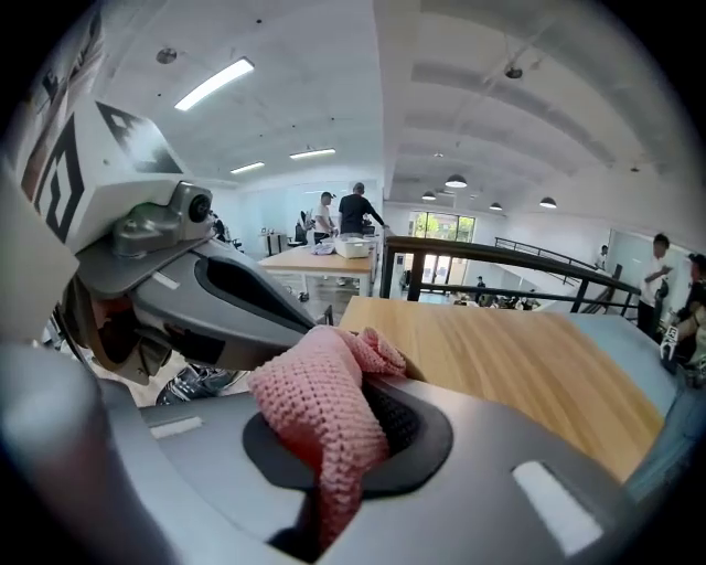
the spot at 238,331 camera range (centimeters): 6.9
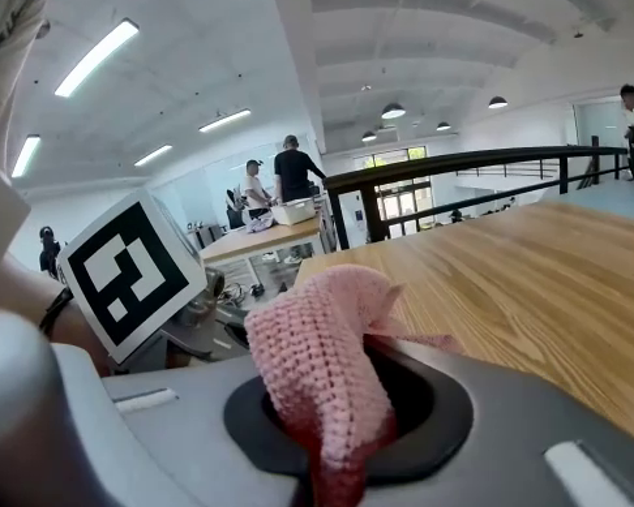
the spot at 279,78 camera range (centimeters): 353.1
